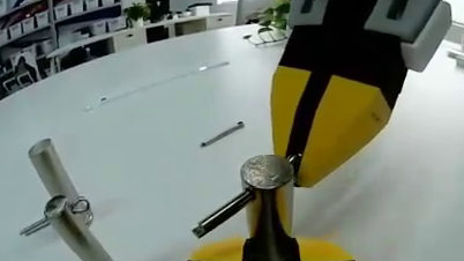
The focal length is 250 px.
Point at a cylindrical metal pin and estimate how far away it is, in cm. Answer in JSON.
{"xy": [267, 176], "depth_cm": 8.8}
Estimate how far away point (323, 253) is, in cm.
8.7
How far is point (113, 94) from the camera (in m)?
0.361
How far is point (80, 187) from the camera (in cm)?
16.3
